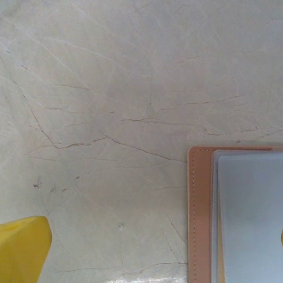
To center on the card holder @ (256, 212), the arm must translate right.
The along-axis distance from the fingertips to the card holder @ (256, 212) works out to 5 cm.
